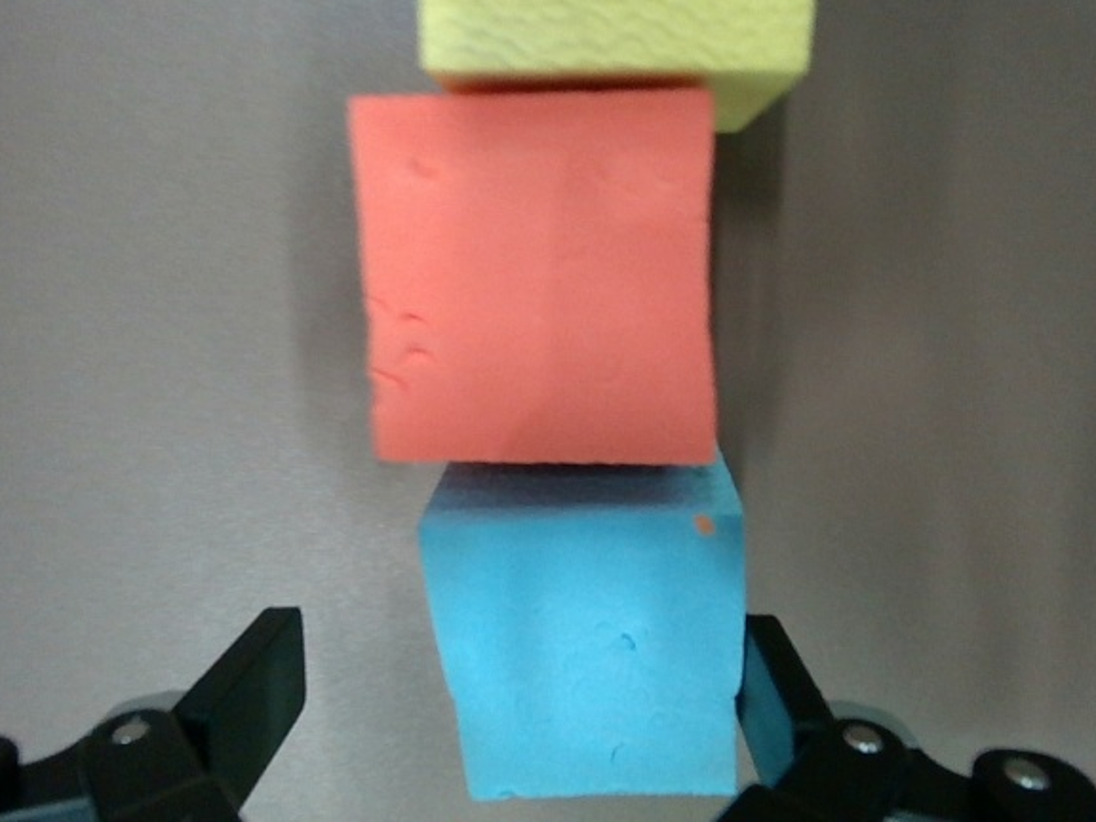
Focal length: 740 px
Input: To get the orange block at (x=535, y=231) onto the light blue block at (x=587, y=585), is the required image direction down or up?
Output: Down
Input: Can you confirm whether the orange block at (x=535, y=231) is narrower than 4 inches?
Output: Yes
